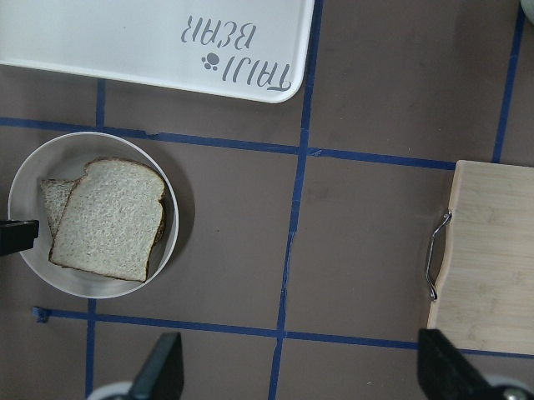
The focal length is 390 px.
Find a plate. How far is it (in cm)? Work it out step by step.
Position in the image: (62, 157)
Edges: (69, 134), (120, 295)
Size in pixels = √((120 − 69)² + (295 − 134)²) = 169 px
Real size ≈ 19.7 cm
Distance from the camera = focal length × real size ÷ size in pixels = 390 × 19.7 ÷ 169 = 45.5 cm
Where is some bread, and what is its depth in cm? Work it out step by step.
Position in the image: (112, 218)
Edges: (95, 272), (129, 160)
Size in pixels = √((129 − 95)² + (272 − 160)²) = 117 px
Real size ≈ 13.0 cm
Distance from the camera = focal length × real size ÷ size in pixels = 390 × 13.0 ÷ 117 = 43.3 cm
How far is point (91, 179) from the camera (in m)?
0.419
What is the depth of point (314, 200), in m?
0.477
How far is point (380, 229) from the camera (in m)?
0.483
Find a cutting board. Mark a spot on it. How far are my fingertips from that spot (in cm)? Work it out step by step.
Where the fingertips would meet: pixel (297, 339), depth ≈ 16.0 cm
Cutting board: pixel (482, 308), depth ≈ 48.3 cm
Forward = object depth − fingertip depth = 48.3 − 16.0 = 32.3 cm
Right of the fingertips ≈ 25.5 cm
Down from the fingertips ≈ 7.8 cm
Straight-line distance = √(forward² + right² + down²) = √(32.3² + 25.5² + 7.8²) = 41.9 cm
